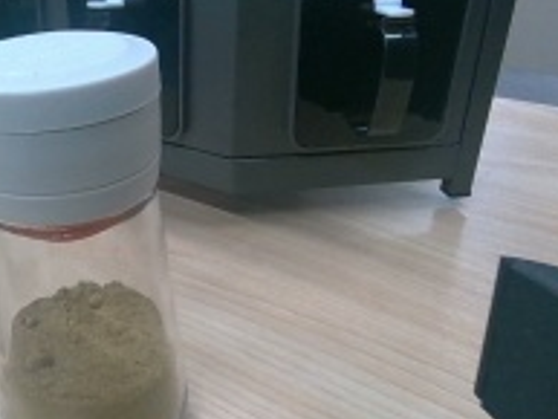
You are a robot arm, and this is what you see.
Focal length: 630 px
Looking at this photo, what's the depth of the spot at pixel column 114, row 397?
Somewhere near 7.8 inches.
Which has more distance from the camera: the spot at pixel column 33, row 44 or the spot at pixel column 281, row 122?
The spot at pixel column 281, row 122 lies farther out.
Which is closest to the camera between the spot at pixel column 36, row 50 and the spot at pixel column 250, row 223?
The closer one is the spot at pixel column 36, row 50.
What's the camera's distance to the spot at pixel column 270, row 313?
12.4 inches, roughly.
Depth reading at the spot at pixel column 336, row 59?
13.6 inches, roughly.
